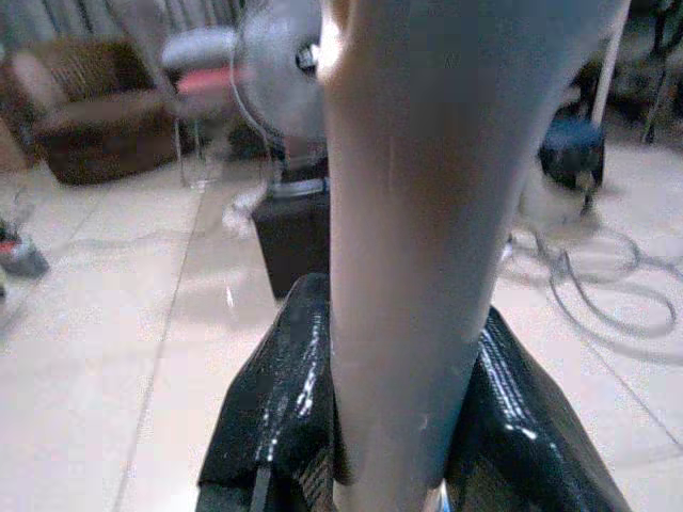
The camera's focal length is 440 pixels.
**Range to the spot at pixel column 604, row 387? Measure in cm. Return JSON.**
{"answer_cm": 88.0}

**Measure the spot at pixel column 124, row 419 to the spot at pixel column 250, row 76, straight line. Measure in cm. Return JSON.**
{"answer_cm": 82.7}

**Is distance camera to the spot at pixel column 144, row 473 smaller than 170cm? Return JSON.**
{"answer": true}

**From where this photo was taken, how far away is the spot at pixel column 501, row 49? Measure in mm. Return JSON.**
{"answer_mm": 44}

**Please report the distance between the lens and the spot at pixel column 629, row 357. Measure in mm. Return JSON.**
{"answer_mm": 928}

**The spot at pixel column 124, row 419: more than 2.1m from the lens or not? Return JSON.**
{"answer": false}

